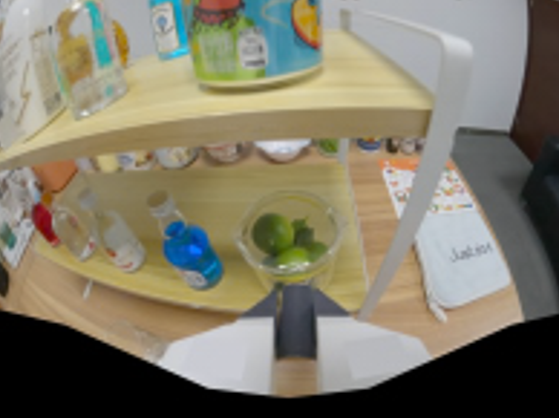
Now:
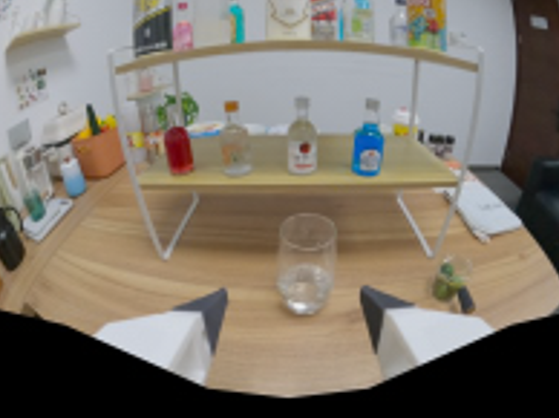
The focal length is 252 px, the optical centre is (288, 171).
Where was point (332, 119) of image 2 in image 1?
hidden
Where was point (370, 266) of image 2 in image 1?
hidden
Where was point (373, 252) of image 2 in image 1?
hidden
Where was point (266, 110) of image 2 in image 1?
hidden
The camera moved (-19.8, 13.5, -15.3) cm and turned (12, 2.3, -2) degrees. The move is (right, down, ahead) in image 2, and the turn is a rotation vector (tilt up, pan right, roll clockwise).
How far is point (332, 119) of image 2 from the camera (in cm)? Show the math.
Same point in image 1: hidden, so can't triangulate
Depth ≈ 212.2 cm
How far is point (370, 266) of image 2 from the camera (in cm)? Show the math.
Same point in image 1: hidden, so can't triangulate
Depth ≈ 38.0 cm
